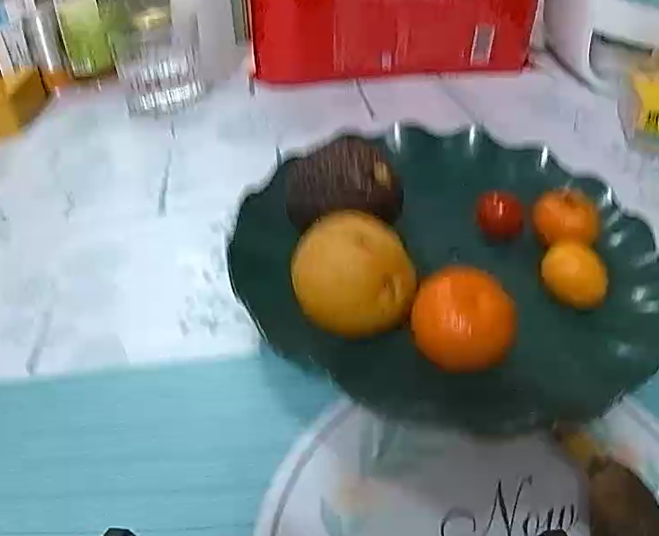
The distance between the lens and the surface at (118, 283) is 30 cm.
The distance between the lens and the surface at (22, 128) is 50 cm.
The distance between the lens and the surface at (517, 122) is 44 cm.
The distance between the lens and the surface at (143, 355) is 25 cm.
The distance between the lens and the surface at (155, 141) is 43 cm.
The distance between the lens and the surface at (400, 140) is 36 cm.
